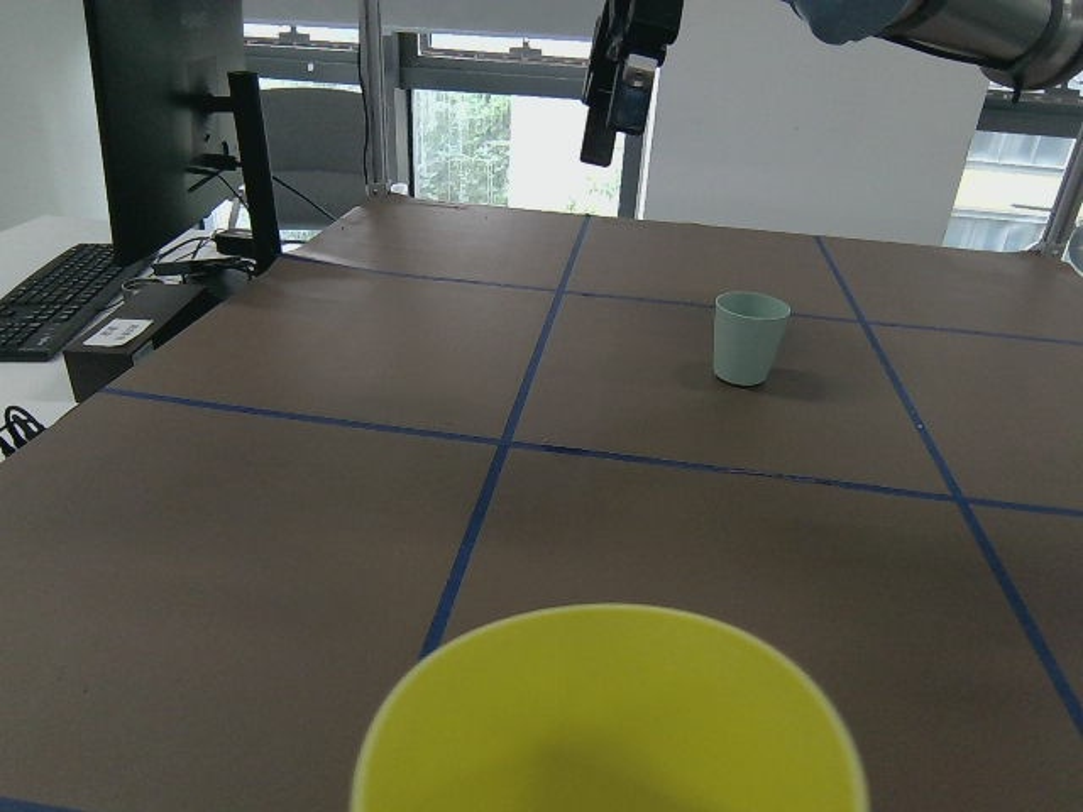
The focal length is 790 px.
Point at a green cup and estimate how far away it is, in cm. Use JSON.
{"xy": [750, 320], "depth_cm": 80.0}
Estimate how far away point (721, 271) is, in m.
1.17
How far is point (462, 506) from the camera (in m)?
0.63
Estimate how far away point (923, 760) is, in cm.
44.5
